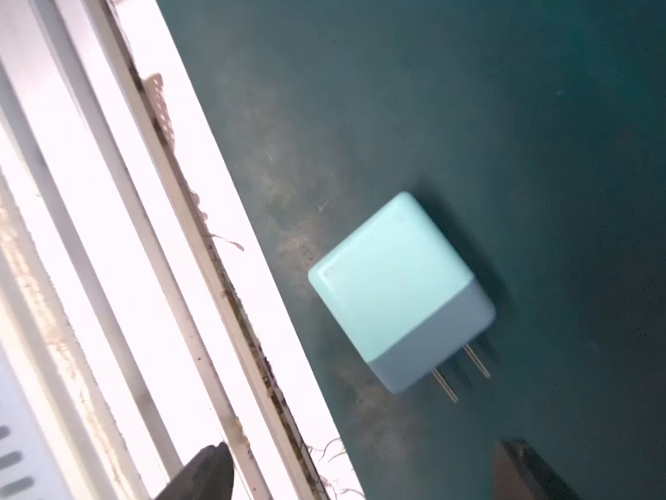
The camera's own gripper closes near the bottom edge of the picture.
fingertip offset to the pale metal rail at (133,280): Left by 3.6 inches, up by 0.5 inches and forward by 2.9 inches.
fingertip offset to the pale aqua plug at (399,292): Right by 0.4 inches, up by 1.0 inches and forward by 1.6 inches.
